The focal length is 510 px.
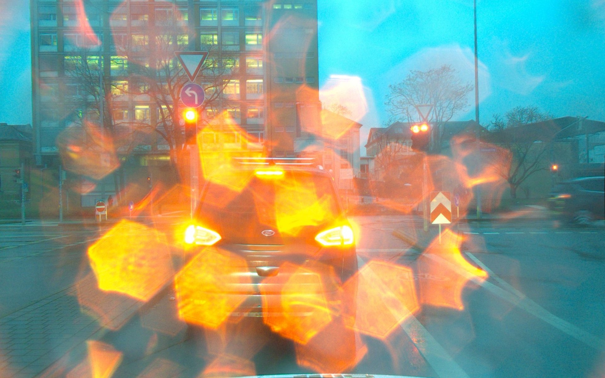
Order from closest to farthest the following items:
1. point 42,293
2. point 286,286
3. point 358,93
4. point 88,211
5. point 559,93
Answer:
1. point 286,286
2. point 42,293
3. point 559,93
4. point 358,93
5. point 88,211

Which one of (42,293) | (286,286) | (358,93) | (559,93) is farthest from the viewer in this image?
(358,93)

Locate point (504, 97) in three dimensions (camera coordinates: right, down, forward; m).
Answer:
(4.62, -1.98, 11.96)

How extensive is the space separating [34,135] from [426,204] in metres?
77.6

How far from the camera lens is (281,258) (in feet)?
15.4

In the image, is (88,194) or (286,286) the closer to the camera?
(286,286)

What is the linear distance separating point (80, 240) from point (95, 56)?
18566 mm

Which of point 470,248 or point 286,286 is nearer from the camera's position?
point 286,286

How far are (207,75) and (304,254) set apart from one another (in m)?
8.81

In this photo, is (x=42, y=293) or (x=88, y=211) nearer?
(x=42, y=293)

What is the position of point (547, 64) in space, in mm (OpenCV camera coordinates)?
(5513, -2657, 11705)

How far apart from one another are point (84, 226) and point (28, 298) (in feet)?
73.9

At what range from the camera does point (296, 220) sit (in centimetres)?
473

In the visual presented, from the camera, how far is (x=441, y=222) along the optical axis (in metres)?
12.5

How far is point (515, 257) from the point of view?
39.0 feet

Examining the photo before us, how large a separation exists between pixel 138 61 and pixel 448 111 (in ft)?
29.4

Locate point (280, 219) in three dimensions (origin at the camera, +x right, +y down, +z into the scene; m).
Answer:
(-0.25, 0.29, 4.72)

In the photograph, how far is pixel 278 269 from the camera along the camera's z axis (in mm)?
4640

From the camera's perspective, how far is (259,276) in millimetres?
4641

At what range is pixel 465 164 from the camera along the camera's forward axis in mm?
15336

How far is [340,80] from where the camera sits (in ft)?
51.3

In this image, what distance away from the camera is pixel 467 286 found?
12.1 meters

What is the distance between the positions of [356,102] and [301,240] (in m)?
11.6
